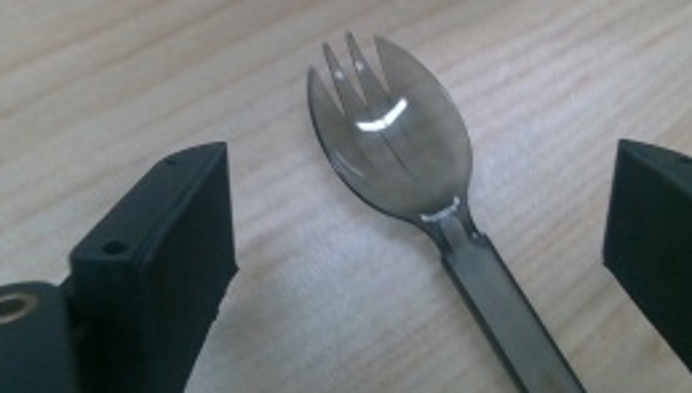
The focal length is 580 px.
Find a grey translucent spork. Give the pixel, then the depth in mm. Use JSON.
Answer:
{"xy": [396, 140], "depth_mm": 137}

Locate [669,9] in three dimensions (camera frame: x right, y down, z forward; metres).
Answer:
(0.089, -0.051, 0.153)

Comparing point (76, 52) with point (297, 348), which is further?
point (76, 52)

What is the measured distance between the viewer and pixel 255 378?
0.120 meters

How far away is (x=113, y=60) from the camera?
0.467 feet

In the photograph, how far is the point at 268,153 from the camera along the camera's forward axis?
135mm

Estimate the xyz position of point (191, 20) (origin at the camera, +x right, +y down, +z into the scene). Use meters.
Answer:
(-0.040, -0.045, 0.147)

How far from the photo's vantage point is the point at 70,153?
0.134 metres

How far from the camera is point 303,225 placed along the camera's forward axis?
130 mm

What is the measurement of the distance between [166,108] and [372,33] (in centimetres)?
5.5

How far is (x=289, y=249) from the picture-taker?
0.128m

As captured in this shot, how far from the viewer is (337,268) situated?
12.7 cm

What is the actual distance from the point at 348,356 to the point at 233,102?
6.4cm

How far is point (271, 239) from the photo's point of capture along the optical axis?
129 mm

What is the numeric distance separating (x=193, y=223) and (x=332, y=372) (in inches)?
2.09

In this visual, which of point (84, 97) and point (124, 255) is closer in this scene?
point (124, 255)

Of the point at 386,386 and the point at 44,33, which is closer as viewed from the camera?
the point at 386,386

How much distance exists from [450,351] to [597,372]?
0.031 m
